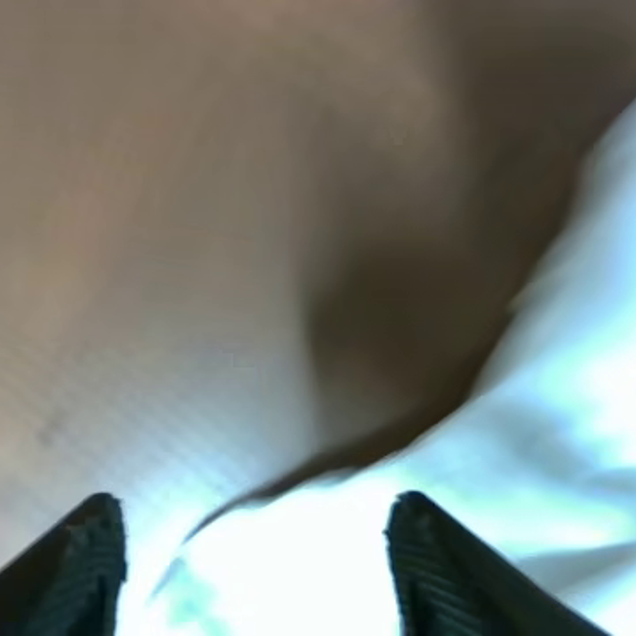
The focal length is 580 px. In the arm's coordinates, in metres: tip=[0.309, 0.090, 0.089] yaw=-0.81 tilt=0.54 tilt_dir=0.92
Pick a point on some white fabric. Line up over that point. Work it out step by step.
White fabric: pixel (633, 426)
Going straight down, the gripper lands at: (283, 439)
Gap right in the picture ~ 0.114 m
Gap up in the picture ~ 0.006 m
Picture right, in the arm's axes = (cos(yaw), sin(yaw)) = (cos(-0.81), sin(-0.81)) = (0.689, -0.724)
Picture up, in the arm's axes = (-sin(yaw), cos(yaw)) = (0.724, 0.689)
Move = gap right * picture right + gap up * picture up = 0.114 * (0.689, -0.724) + 0.006 * (0.724, 0.689) = (0.083, -0.078) m
Goal = tip + move = (0.309, 0.090) + (0.083, -0.078) = (0.392, 0.012) m
Distance to move = sqrt(0.083**2 + (-0.078)**2) = 0.114 m
Lined up before the move (within 0.02 m)? 0.114 >= 0.02, so no
